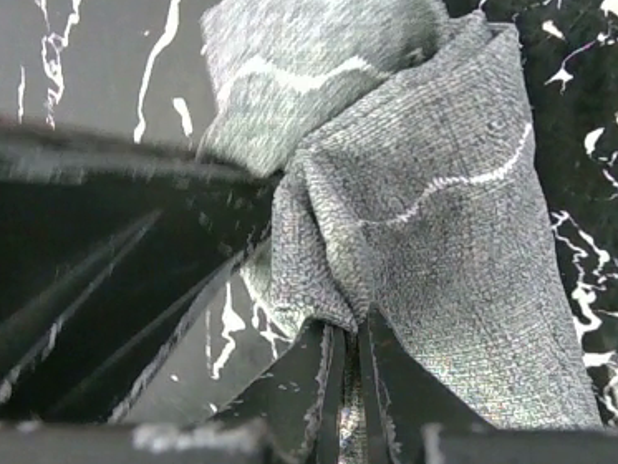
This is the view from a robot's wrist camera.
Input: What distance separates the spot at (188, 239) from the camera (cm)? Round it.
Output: around 14 centimeters
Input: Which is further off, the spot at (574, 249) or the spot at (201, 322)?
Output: the spot at (201, 322)
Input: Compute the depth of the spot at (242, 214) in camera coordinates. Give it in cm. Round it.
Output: around 14 centimeters
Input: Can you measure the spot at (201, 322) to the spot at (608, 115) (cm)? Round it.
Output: around 14 centimeters
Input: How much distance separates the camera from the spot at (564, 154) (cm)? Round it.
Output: around 15 centimeters
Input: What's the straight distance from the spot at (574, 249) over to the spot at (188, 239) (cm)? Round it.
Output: around 9 centimeters
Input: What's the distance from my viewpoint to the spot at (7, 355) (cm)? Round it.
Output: around 11 centimeters
